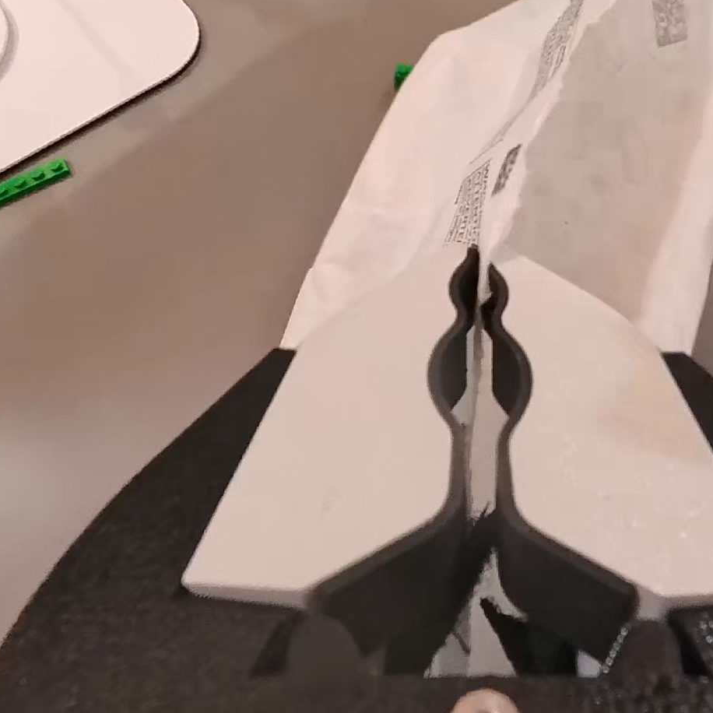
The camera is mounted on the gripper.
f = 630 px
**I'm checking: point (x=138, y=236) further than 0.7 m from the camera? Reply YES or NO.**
NO

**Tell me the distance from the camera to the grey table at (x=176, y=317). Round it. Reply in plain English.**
Along the camera's viewing axis, the grey table at (x=176, y=317) is 0.28 m out.

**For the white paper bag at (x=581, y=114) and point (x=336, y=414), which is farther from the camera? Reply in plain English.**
Of the white paper bag at (x=581, y=114) and point (x=336, y=414), the one with the larger depth is the white paper bag at (x=581, y=114).

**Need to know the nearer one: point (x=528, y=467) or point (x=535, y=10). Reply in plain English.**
For point (x=528, y=467) versus point (x=535, y=10), closer to the camera is point (x=528, y=467).

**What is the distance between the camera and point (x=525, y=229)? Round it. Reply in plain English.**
The depth of point (x=525, y=229) is 0.12 m.

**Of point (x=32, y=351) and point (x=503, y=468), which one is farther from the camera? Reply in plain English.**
Of point (x=503, y=468) and point (x=32, y=351), the one sitting further away is point (x=32, y=351).

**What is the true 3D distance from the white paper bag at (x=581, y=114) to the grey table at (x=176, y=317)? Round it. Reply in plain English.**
The actual distance between the white paper bag at (x=581, y=114) and the grey table at (x=176, y=317) is close to 0.20 m.

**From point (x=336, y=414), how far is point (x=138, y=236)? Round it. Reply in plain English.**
The segment joining point (x=336, y=414) and point (x=138, y=236) has a length of 0.23 m.

